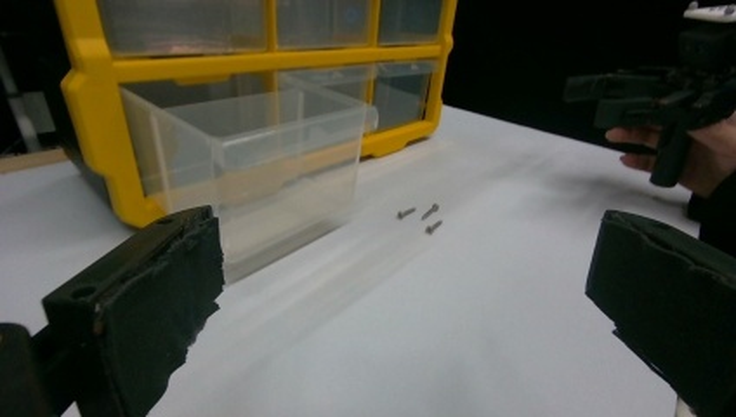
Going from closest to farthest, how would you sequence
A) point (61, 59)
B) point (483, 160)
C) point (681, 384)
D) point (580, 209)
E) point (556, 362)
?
1. point (681, 384)
2. point (556, 362)
3. point (61, 59)
4. point (580, 209)
5. point (483, 160)

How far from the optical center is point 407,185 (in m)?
0.38

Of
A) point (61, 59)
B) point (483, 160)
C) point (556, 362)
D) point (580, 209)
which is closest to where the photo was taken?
point (556, 362)

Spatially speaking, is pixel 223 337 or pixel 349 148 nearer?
pixel 223 337

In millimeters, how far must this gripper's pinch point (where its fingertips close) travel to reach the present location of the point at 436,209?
234

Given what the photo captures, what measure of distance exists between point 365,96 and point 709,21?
314mm

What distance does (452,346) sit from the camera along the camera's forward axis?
0.21 meters

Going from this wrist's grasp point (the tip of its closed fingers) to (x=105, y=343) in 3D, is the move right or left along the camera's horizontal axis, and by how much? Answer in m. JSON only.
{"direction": "left", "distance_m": 0.048}

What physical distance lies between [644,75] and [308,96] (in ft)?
1.08

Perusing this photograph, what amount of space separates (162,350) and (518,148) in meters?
0.52

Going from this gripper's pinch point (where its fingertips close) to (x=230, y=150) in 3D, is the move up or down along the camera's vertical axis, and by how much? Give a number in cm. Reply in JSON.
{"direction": "up", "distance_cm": 3.4}

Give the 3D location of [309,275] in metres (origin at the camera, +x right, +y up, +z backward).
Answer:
(-0.037, -0.044, -0.249)

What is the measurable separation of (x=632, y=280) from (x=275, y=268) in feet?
0.69

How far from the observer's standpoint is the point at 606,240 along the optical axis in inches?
3.37

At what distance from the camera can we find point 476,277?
264mm

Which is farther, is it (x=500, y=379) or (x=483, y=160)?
(x=483, y=160)

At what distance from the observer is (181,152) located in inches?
7.94

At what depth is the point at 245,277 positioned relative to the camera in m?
0.24

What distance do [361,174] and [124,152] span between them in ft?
0.72

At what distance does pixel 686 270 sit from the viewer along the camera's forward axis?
6.8cm

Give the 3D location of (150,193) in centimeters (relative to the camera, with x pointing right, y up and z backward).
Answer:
(-14.9, 1.0, -25.8)

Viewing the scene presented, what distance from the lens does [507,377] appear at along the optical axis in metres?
0.20

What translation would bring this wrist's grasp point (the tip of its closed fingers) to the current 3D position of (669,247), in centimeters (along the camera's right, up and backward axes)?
(4.9, -0.1, 3.9)

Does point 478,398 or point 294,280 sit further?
point 294,280

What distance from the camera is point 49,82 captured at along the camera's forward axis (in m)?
0.27

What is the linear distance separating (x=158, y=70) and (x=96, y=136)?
0.06 m

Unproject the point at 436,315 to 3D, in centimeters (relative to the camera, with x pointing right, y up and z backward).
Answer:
(4.3, -6.6, -22.9)
